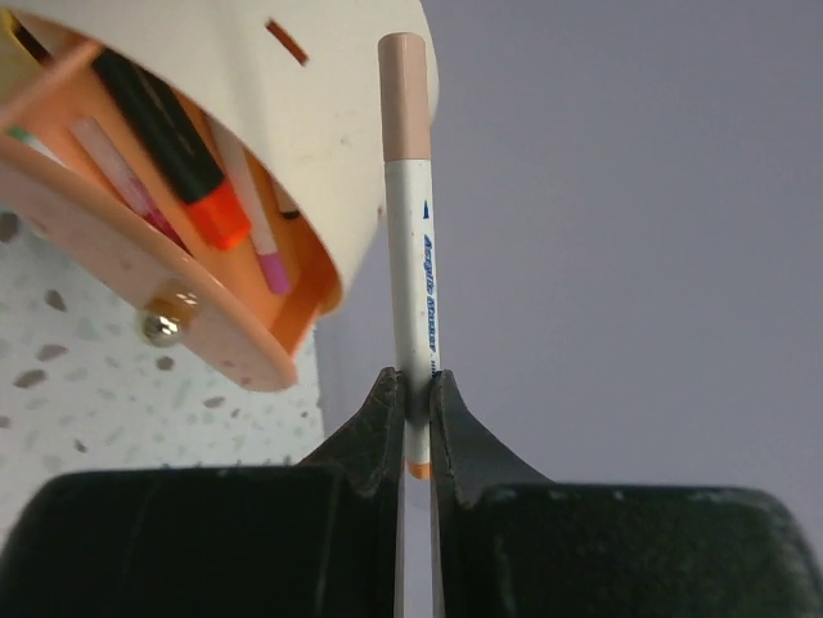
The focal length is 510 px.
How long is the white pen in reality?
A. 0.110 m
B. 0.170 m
A. 0.110 m
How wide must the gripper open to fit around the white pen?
0.011 m.
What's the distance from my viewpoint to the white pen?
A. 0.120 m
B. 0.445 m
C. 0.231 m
A. 0.120 m
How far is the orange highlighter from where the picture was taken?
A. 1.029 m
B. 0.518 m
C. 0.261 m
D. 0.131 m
C. 0.261 m
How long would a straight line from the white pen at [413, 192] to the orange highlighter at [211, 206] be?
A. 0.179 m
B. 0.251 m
A. 0.179 m
